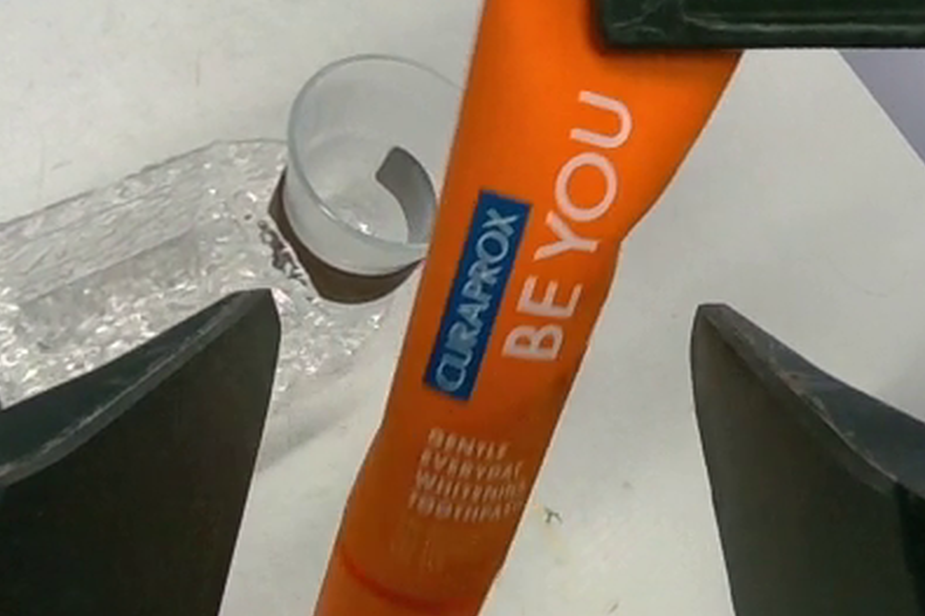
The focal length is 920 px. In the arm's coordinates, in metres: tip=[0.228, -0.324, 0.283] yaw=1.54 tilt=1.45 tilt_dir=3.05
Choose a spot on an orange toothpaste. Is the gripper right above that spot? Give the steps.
Orange toothpaste: at (574, 132)
Where the gripper would land: (479, 320)
Error right in the picture: about -0.002 m
Error up in the picture: about 0.014 m
Picture right, in the arm's axes = (cos(yaw), sin(yaw)) = (cos(1.54), sin(1.54)) = (0.031, 1.000)
Picture up, in the arm's axes = (-sin(yaw), cos(yaw)) = (-1.000, 0.031)
Move = error right * picture right + error up * picture up = -0.002 * (0.031, 1.000) + 0.014 * (-1.000, 0.031) = (-0.014, -0.002) m
Goal = tip + move = (0.228, -0.324) + (-0.014, -0.002) = (0.214, -0.326) m
Distance to move = sqrt((-0.014)^2 + (-0.002)^2) = 0.014 m
Lined up (within 0.02 m)? 0.014 < 0.02, so yes
